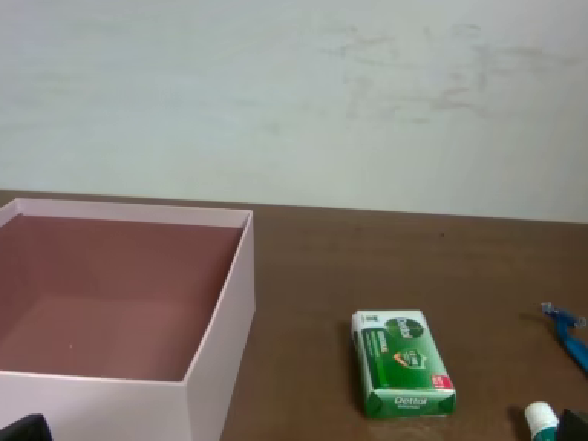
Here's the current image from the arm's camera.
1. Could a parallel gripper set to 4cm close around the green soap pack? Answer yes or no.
No.
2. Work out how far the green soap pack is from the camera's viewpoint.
31.3cm.
